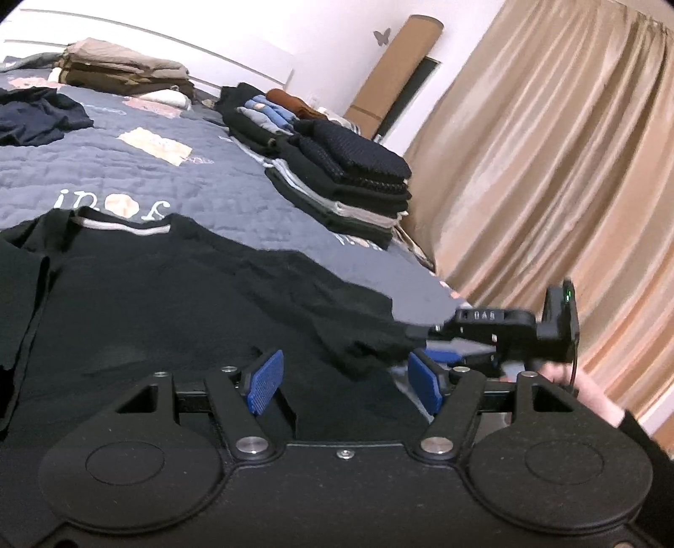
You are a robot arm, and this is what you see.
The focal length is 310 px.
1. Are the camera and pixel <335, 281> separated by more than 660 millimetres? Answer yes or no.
no
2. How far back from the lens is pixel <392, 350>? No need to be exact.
Somewhere near 379 millimetres.
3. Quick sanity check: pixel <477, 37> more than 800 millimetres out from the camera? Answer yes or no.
yes
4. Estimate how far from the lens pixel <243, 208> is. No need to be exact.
Looks like 577 millimetres.
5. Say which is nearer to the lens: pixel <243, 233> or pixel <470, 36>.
Going with pixel <243, 233>.
